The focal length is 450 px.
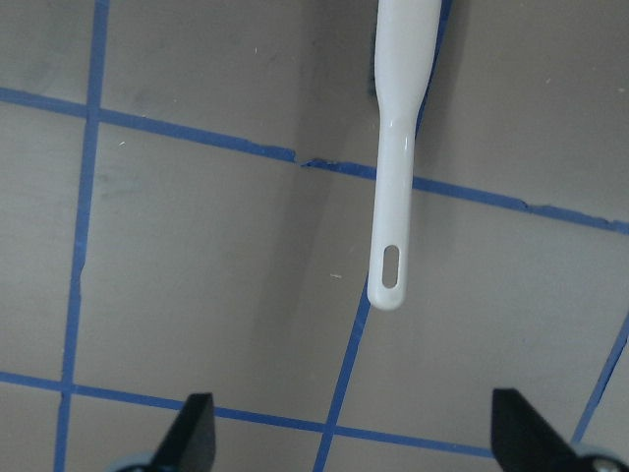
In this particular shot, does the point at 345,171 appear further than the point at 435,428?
No

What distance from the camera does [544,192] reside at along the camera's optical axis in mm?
370

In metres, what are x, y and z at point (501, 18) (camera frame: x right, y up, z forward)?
(0.133, 0.157, 0.331)

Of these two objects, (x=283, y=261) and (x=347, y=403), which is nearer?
(x=283, y=261)

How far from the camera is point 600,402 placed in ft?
1.41

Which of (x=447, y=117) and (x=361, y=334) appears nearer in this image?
(x=447, y=117)

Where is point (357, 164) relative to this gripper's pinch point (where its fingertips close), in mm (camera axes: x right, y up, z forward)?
(18, 114, 199)

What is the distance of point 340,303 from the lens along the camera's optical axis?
391mm

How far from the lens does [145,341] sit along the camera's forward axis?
1.293 ft

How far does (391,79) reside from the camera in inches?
11.34

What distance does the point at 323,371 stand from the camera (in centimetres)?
40.9

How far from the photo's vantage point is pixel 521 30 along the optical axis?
33.4cm

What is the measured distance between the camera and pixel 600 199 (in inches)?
14.68

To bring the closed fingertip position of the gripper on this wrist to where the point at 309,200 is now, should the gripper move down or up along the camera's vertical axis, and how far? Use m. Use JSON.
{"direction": "up", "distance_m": 0.086}

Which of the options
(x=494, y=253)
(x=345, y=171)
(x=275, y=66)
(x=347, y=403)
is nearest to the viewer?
(x=275, y=66)

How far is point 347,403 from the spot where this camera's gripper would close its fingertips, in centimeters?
27.8

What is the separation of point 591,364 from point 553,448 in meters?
0.37

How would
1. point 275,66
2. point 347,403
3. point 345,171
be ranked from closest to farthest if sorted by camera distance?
point 275,66, point 345,171, point 347,403

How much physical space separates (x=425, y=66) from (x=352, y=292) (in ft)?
0.62

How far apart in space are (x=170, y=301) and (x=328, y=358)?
5.76 inches

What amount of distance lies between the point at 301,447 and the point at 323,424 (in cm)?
3.4

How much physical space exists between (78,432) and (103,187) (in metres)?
0.23

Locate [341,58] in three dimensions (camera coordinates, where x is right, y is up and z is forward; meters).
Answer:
(0.016, 0.129, 0.336)

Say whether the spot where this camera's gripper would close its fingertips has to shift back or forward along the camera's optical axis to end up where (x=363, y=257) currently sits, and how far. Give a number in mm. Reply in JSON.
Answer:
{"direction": "forward", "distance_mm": 220}

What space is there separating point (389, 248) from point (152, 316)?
0.22m

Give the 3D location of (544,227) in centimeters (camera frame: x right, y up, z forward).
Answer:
(18.7, 0.5, 37.9)

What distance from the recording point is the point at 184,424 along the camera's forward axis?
123 mm
